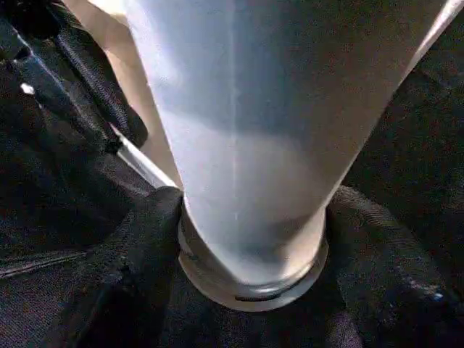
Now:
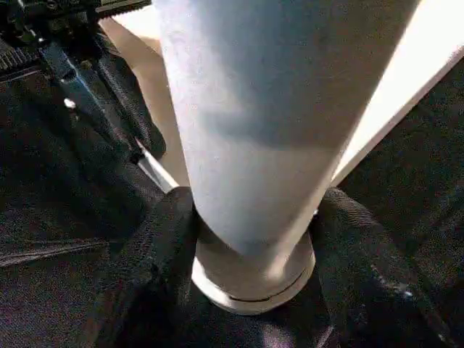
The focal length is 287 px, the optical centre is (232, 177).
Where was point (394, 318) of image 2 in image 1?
on the gripper
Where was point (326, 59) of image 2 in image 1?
on the gripper
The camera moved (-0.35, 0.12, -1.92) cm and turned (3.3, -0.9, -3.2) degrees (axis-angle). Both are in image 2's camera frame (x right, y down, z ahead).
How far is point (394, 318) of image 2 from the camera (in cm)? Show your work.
Match in image 1: it moves with the camera, so can't triangulate
Estimated depth: about 6.4 cm
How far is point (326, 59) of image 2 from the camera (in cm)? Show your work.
Match in image 1: it moves with the camera, so can't triangulate
Estimated depth: about 4.6 cm
